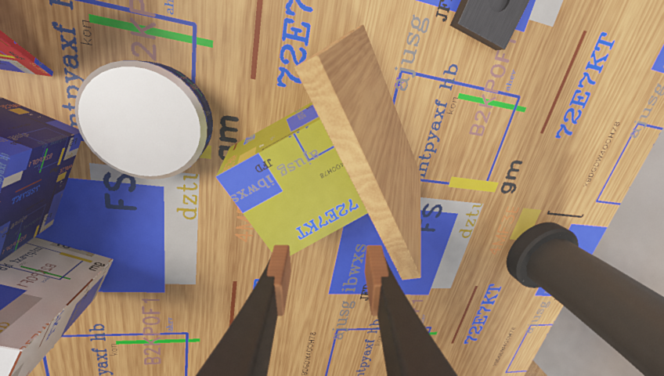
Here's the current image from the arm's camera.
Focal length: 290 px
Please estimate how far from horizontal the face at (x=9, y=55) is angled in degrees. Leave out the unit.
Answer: 61
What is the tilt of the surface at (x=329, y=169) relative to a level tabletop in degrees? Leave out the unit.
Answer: 0
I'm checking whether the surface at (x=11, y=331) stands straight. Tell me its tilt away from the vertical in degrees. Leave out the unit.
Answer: 13
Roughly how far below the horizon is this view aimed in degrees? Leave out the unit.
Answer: 65
